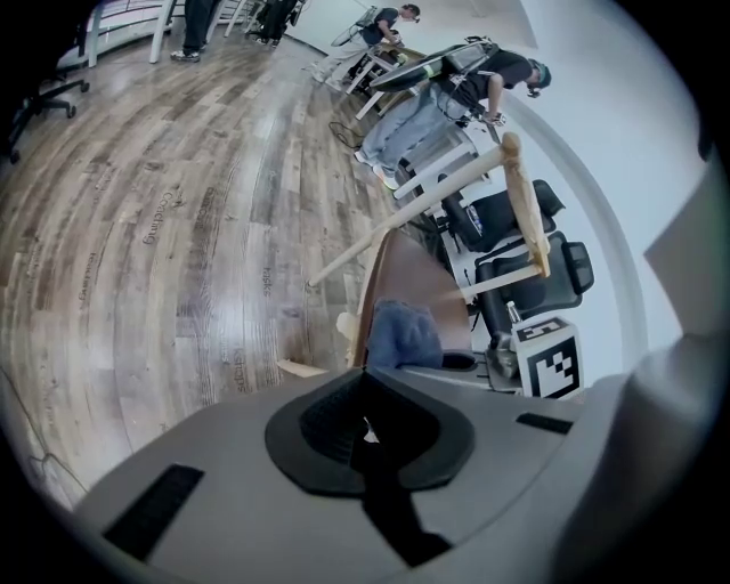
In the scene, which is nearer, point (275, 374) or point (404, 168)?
point (275, 374)

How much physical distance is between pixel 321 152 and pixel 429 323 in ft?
3.928

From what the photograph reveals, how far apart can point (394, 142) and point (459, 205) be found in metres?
0.655

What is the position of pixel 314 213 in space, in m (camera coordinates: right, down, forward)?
(-0.222, -0.341, 0.742)

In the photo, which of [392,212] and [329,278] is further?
[392,212]

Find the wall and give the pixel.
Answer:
(639, 127)

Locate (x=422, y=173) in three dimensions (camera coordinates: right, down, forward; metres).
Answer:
(0.458, -0.868, 1.130)

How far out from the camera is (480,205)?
1.164 metres

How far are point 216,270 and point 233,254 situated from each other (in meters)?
0.077

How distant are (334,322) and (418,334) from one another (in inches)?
19.30

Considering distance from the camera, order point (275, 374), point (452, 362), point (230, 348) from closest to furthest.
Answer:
point (452, 362) → point (230, 348) → point (275, 374)

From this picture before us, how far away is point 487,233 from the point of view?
1.075 m

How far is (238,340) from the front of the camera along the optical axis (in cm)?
42.6

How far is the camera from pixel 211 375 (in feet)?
1.137

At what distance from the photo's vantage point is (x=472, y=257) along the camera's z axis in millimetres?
1282

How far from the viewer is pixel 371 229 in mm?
985

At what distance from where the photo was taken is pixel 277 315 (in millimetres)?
522

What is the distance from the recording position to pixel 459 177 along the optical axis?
0.226 meters
